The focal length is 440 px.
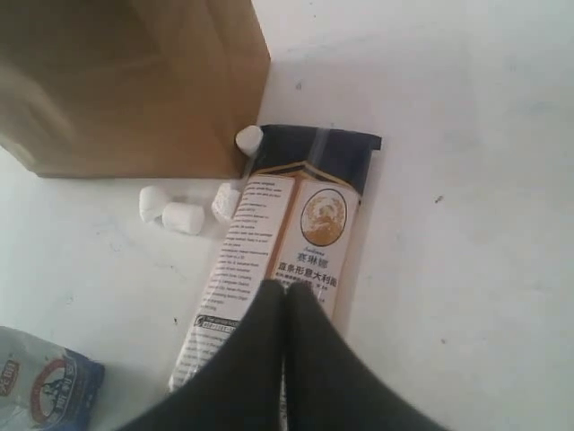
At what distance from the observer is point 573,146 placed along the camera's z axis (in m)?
0.31

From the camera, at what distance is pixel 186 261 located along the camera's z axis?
0.34 m

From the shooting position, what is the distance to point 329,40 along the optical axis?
1.434ft

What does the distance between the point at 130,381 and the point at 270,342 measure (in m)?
0.26

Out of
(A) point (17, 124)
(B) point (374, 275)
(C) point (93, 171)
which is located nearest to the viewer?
(B) point (374, 275)

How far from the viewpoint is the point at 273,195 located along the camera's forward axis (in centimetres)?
32.0

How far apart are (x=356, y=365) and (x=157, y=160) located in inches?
12.26

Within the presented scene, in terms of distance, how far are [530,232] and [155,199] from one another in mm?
273

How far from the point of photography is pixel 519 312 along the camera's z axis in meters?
0.27

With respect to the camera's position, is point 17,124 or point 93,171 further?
point 93,171

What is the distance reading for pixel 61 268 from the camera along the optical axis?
14.50 inches

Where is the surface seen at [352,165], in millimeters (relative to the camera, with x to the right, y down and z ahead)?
(49, -23, 323)

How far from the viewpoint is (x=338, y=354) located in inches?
3.24

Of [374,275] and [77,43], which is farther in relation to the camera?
[374,275]

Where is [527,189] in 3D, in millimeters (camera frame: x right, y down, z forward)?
(165, -5, 305)

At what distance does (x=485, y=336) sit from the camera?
0.26 m

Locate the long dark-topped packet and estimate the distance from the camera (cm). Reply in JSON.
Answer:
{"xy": [287, 233], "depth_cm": 29.9}

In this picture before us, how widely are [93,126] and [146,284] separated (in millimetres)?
125
